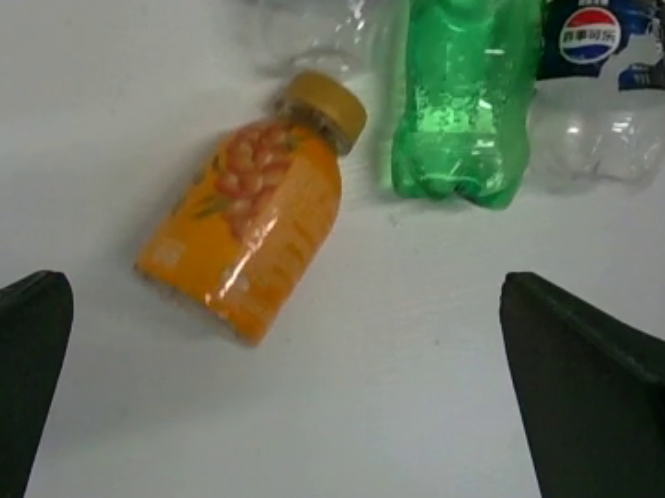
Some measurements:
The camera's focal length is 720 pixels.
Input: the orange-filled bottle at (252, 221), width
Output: 5.7 centimeters or so.
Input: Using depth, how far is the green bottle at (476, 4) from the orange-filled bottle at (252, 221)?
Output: 14.0 centimeters or so.
